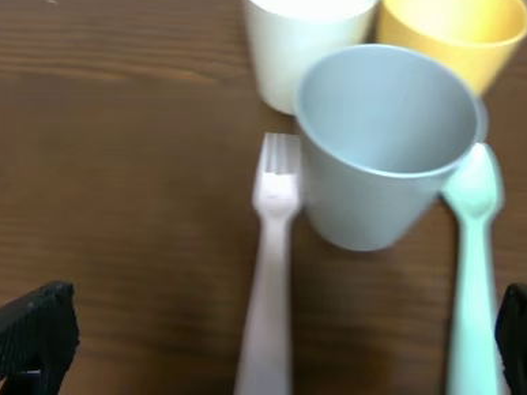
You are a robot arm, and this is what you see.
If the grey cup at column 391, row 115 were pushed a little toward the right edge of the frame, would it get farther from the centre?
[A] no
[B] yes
B

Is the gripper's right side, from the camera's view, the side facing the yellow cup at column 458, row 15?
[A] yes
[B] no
A

